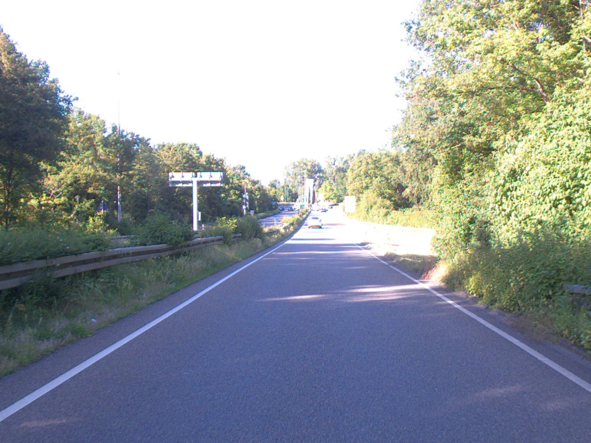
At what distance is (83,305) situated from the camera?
12337mm

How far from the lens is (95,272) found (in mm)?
14112

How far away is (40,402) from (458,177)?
31121 mm

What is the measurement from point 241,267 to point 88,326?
14714 millimetres

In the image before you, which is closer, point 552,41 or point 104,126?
point 552,41

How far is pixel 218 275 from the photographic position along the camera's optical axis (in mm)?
21753

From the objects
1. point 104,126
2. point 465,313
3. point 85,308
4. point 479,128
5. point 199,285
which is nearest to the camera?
point 85,308

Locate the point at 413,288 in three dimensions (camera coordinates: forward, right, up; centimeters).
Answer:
(1825, 281, -153)

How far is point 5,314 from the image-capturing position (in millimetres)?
9878

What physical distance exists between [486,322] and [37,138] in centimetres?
2515

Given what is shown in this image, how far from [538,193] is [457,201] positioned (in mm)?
18544

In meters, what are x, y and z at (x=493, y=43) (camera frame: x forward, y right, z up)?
(21.46, 5.61, 4.79)

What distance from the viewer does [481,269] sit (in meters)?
14.7

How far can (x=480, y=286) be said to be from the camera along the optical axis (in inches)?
595

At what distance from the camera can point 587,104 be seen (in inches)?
574

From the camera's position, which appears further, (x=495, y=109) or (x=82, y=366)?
(x=495, y=109)

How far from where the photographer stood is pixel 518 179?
22.6 meters

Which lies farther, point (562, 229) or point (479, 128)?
point (479, 128)

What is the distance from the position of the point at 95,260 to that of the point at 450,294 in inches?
299

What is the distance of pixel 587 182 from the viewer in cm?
1456

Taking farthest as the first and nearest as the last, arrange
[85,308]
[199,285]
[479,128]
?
[479,128] → [199,285] → [85,308]

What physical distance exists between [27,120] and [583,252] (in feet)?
91.2

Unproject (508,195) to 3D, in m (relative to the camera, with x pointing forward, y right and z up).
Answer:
(22.81, 6.39, 0.73)
